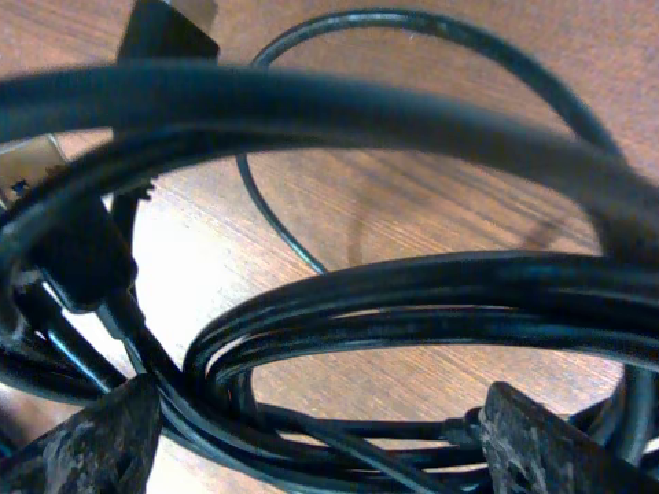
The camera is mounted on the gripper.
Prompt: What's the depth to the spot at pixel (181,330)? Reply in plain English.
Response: I'd say 12.4 inches.

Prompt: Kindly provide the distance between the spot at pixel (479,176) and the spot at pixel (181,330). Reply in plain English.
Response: It comes to 8.8 inches.

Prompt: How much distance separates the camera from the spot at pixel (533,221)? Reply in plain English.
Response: Around 9.3 inches.

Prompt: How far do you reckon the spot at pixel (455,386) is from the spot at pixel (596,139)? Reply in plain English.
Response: It's about 5.9 inches.

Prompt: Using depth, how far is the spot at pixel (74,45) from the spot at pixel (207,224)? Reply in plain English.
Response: Around 8.1 inches.

